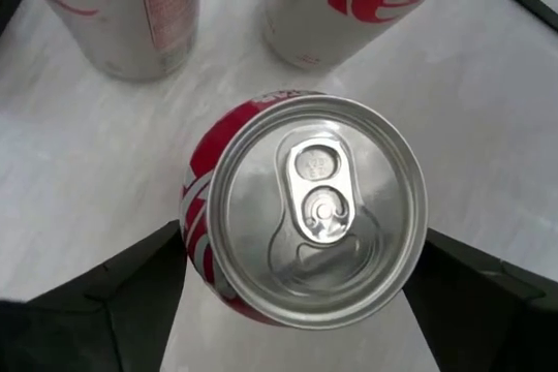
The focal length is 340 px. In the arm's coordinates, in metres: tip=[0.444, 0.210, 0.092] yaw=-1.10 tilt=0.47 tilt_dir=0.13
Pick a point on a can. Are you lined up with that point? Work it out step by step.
Can: pixel (304, 211)
Where the gripper would land: (293, 244)
Error right in the picture: about -0.006 m, ignoring height (the point only appears right of the landing spot because of the viewpoint)
Error up in the picture: about 0.011 m
Picture right, in the arm's axes = (cos(yaw), sin(yaw)) = (cos(-1.10), sin(-1.10)) = (0.454, -0.891)
Picture up, in the arm's axes = (-sin(yaw), cos(yaw)) = (0.891, 0.454)
Move = error right * picture right + error up * picture up = -0.006 * (0.454, -0.891) + 0.011 * (0.891, 0.454) = (0.007, 0.010) m
Goal = tip + move = (0.444, 0.210) + (0.007, 0.010) = (0.451, 0.220) m
Length of the move = sqrt(0.007^2 + 0.010^2) = 0.012 m
Lined up (within 0.02 m)? 0.012 < 0.02, so yes
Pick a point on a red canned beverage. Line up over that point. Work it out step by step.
Red canned beverage: pixel (317, 30)
Where the gripper would land: (293, 244)
Error right in the picture: about 0.024 m
Error up in the picture: about 0.097 m
Picture right, in the arm's axes = (cos(yaw), sin(yaw)) = (cos(-1.10), sin(-1.10)) = (0.454, -0.891)
Picture up, in the arm's axes = (-sin(yaw), cos(yaw)) = (0.891, 0.454)
Move = error right * picture right + error up * picture up = 0.024 * (0.454, -0.891) + 0.097 * (0.891, 0.454) = (0.097, 0.023) m
Goal = tip + move = (0.444, 0.210) + (0.097, 0.023) = (0.541, 0.233) m
Length of the move = sqrt(0.097^2 + 0.023^2) = 0.100 m
Lined up to begin with (within 0.02 m)? 0.100 >= 0.02, so no
